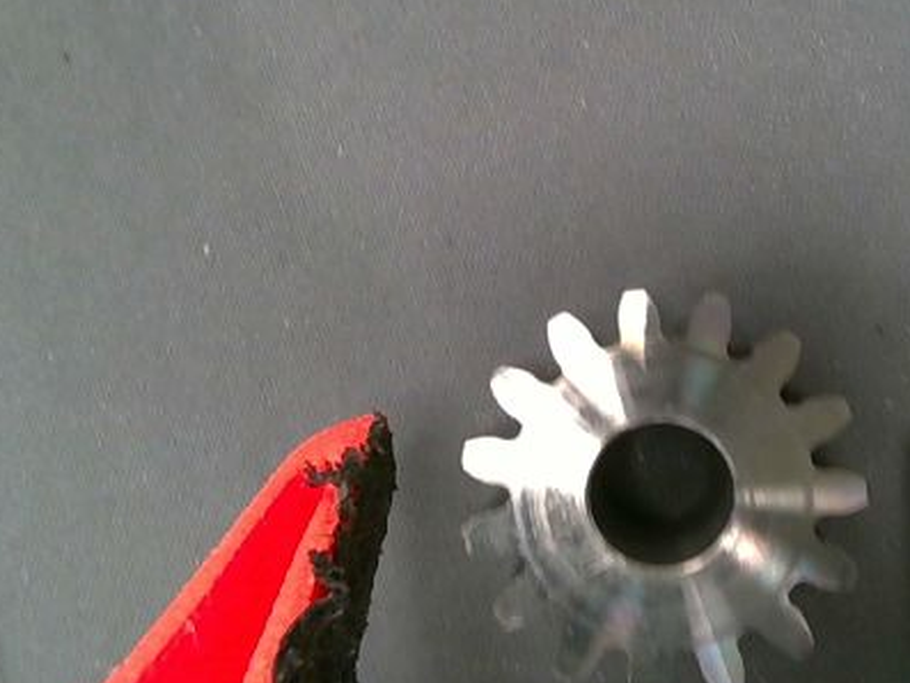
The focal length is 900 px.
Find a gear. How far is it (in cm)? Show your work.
Location: (659, 473)
Edge pixels: (510, 497), (865, 497)
Span in the image = 865 − 510 = 355 px
Physical span ≈ 3.9 cm
Depth = focal length × physical span ÷ span in the image = 900 × 3.9 ÷ 355 = 9.9 cm
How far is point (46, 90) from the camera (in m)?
0.124
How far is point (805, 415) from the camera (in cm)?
9.6
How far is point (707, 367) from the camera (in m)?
0.096
